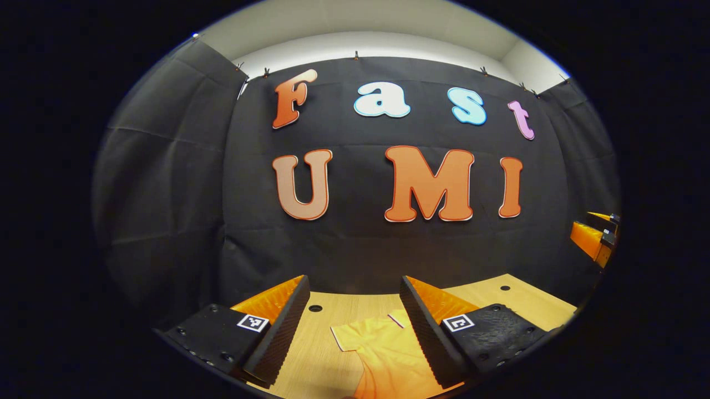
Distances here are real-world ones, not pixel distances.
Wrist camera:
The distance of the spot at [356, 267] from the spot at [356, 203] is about 31.1 cm.
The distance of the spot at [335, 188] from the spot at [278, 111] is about 51.3 cm.
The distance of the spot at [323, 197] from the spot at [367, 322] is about 55.9 cm.
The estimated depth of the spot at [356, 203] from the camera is 68.8 cm.
